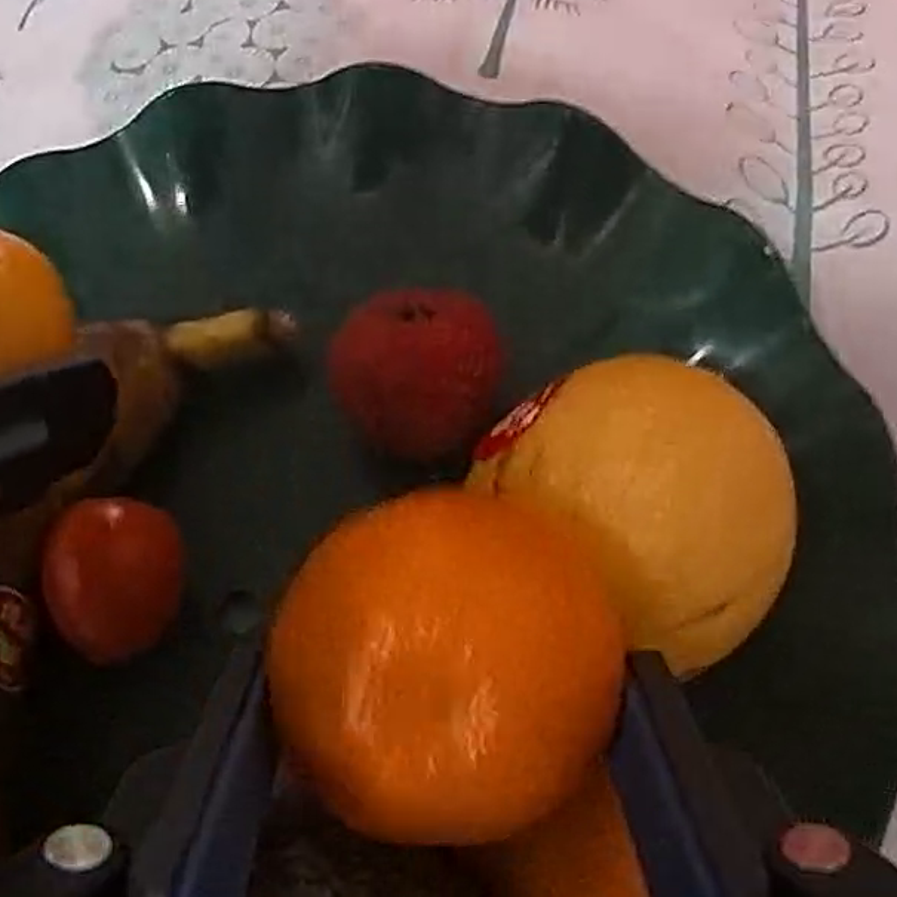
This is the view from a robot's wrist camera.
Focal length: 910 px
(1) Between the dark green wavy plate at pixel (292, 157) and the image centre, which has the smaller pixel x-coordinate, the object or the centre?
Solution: The object.
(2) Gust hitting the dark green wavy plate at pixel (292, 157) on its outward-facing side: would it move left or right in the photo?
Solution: Right.
